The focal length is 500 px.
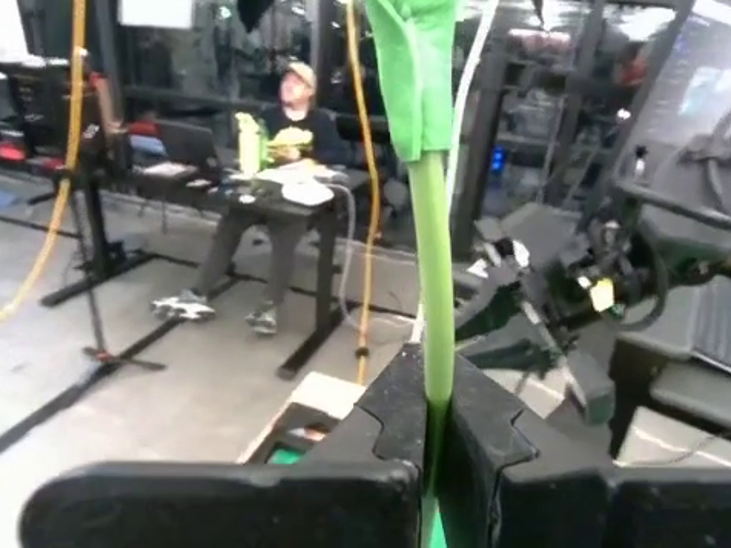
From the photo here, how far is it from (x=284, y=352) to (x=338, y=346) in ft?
0.848

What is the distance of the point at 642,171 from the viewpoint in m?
0.344

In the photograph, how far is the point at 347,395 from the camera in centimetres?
78.7

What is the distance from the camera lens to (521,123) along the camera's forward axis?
124.06 inches

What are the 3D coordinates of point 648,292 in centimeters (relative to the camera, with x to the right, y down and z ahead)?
(20.2, 1.3, 34.6)

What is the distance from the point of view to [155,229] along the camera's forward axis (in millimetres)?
3396

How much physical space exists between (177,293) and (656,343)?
2428 millimetres

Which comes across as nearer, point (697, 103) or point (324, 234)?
point (697, 103)

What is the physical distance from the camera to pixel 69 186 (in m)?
2.033

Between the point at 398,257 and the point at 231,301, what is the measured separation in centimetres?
121.5

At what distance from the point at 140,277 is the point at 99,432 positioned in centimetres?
121.1

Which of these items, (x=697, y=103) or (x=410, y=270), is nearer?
(x=697, y=103)

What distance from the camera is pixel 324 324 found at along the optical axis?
7.906 ft

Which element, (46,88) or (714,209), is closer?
(714,209)

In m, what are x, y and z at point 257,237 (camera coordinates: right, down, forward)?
(-0.699, -0.238, 3.255)

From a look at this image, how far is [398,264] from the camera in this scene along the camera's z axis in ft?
10.775

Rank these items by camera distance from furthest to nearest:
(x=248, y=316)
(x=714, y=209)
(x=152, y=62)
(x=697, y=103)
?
(x=152, y=62) → (x=248, y=316) → (x=697, y=103) → (x=714, y=209)

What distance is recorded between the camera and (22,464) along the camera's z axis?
1628 millimetres

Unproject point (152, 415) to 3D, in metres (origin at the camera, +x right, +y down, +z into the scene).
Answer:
(-0.790, 0.526, 1.865)

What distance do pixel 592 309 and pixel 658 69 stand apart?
1.568 ft

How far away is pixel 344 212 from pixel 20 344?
152.3 cm

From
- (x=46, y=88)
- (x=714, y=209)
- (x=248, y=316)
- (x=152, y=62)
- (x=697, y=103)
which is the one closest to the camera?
(x=714, y=209)

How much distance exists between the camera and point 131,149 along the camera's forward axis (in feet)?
6.705
